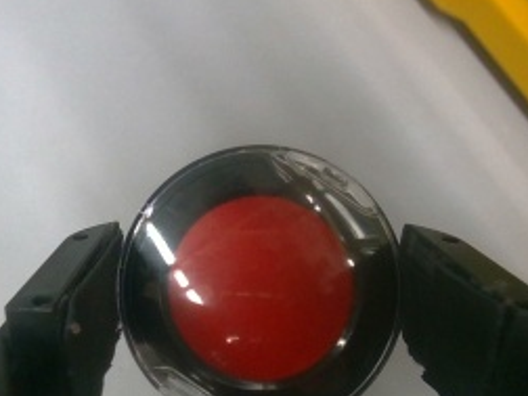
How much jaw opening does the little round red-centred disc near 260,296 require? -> 3.4 cm
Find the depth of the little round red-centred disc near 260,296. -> 8.2 cm
